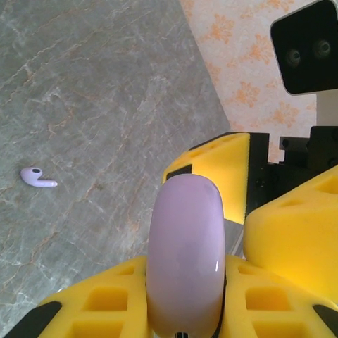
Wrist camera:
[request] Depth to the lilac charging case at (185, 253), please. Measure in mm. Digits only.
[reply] 64
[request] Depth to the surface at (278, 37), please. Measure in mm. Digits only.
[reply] 146
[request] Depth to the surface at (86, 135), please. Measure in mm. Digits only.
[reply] 295
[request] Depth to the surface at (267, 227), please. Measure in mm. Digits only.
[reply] 79
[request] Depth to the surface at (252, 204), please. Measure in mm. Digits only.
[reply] 174
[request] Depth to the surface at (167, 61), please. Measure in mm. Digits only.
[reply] 440
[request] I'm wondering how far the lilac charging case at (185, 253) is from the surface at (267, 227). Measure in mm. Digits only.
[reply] 29
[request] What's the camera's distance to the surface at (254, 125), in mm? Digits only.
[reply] 617
